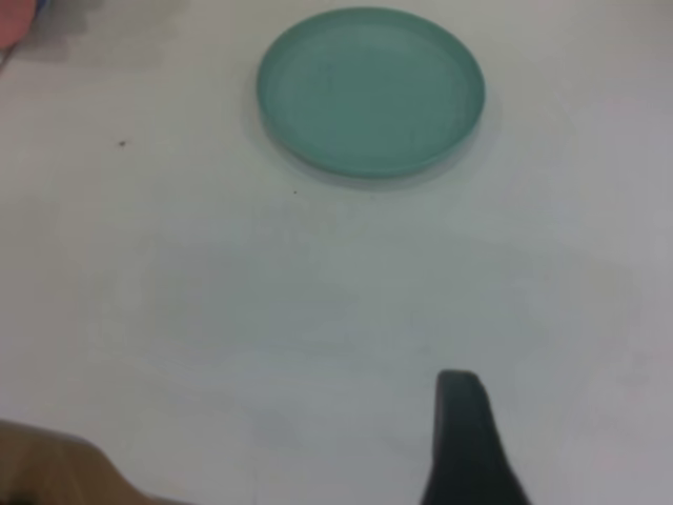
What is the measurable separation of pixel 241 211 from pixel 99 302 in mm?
129

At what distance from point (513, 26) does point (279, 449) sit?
18.47 inches

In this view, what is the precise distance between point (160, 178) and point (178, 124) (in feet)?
0.20

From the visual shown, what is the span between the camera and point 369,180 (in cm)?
54.0

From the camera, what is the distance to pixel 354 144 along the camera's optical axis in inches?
21.73

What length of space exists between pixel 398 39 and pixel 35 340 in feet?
1.36

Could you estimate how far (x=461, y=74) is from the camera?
589 mm

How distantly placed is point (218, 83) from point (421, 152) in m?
0.20

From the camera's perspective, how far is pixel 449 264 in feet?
1.64

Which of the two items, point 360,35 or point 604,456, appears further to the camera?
point 360,35

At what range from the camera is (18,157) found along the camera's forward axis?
547 millimetres

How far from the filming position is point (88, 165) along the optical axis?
1.785 feet

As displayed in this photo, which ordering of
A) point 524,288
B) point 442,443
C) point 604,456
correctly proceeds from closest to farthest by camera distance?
1. point 442,443
2. point 604,456
3. point 524,288

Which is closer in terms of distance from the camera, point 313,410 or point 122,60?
point 313,410

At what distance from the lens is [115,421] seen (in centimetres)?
43.4

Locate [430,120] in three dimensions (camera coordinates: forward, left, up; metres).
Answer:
(0.565, -0.088, 0.121)

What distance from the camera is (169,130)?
0.56 m

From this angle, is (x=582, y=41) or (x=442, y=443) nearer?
(x=442, y=443)

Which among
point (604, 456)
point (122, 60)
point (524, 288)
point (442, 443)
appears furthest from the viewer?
point (122, 60)

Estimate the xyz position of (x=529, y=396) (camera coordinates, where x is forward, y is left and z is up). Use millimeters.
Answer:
(447, -138, -96)

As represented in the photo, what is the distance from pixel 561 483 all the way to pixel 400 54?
39.6 centimetres

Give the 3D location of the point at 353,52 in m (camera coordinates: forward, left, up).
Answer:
(0.607, -0.022, 0.195)

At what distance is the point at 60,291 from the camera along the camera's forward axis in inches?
19.03
